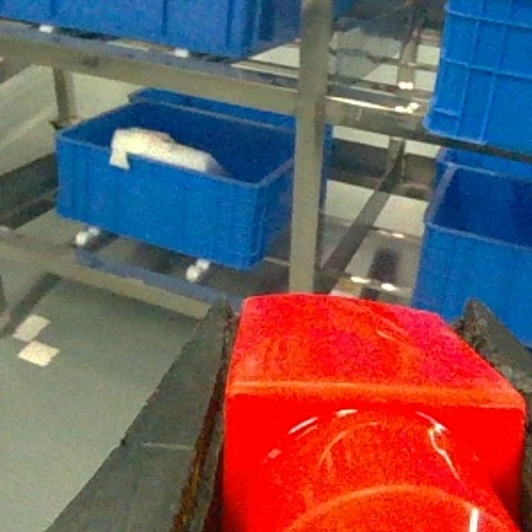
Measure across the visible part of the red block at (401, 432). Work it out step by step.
Real size: about 3.3 cm
Opposite edges: (222, 432), (525, 432)
Apparent size = 525 - 222 = 303 px
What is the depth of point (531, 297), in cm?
107.8
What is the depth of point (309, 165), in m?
0.968
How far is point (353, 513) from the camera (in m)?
0.060
